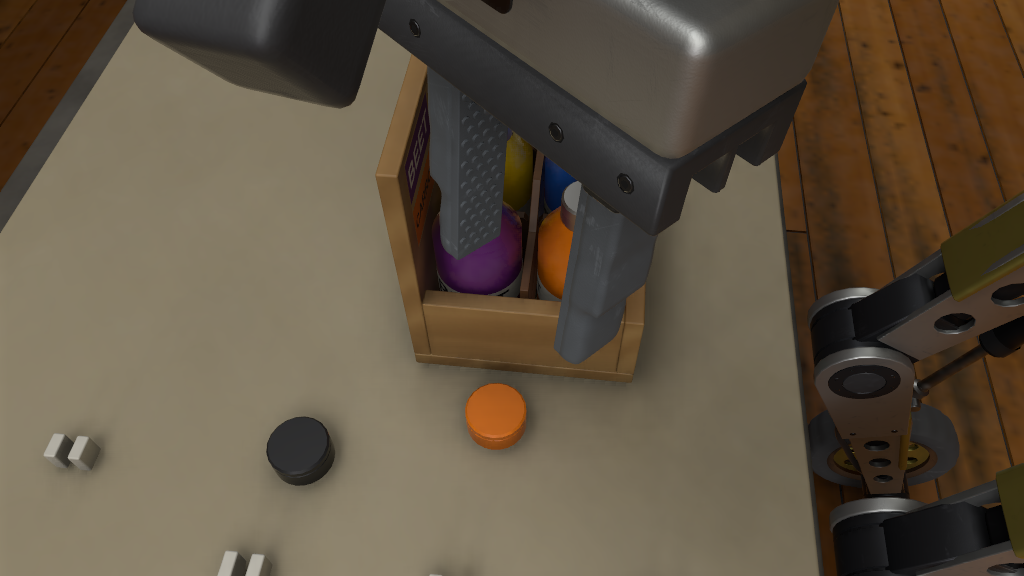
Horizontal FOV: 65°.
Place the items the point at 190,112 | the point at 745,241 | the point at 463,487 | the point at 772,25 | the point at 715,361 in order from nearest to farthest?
the point at 772,25
the point at 463,487
the point at 715,361
the point at 745,241
the point at 190,112

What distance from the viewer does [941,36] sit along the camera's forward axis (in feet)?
6.27

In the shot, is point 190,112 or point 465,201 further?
point 190,112

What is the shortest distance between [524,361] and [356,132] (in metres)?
0.21

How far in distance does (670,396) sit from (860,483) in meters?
0.98

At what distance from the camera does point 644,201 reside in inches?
6.41

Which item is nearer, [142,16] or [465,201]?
[142,16]

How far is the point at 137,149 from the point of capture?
512 millimetres

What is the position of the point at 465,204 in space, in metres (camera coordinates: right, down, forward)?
(-0.015, -0.027, 0.255)

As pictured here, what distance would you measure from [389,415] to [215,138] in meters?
0.24

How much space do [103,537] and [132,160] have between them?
0.25m

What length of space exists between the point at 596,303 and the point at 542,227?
0.15 m

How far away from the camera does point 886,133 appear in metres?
1.72

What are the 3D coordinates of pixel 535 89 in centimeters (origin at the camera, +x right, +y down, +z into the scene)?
(0.5, -4.3, 17.2)

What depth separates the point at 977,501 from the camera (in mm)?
657

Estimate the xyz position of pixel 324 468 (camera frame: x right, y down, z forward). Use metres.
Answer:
(-0.088, 0.085, 0.376)

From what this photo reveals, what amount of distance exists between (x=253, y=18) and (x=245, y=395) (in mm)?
336

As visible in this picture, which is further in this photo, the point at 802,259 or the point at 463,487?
the point at 802,259

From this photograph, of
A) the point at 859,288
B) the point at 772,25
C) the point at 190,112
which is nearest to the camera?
the point at 772,25

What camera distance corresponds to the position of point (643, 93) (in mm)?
147

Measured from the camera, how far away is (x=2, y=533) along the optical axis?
0.37 m

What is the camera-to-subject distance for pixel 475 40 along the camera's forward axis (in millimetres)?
180

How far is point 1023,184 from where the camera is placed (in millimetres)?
1629
